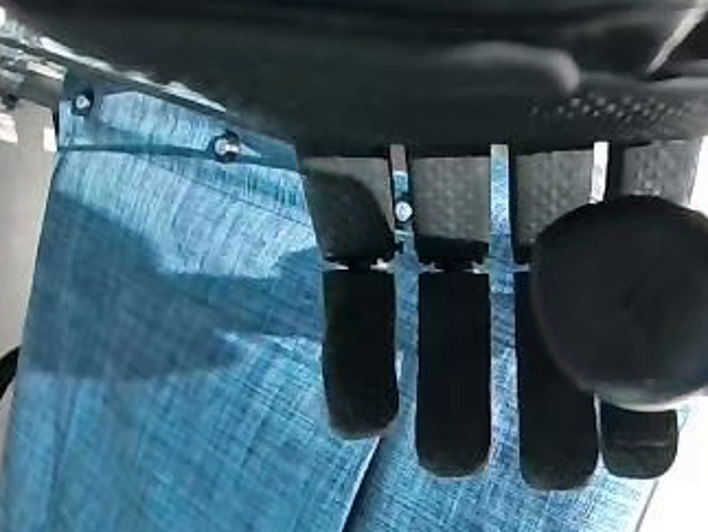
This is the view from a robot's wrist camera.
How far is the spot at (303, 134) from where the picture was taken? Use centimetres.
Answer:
9.9 centimetres.
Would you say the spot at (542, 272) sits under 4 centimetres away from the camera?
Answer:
No.
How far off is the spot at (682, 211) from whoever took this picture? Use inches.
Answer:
3.1 inches.
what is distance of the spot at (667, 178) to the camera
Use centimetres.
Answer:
10.3 centimetres.
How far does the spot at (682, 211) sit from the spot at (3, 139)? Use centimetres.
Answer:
90.1 centimetres.
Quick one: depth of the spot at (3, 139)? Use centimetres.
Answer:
87.1 centimetres.
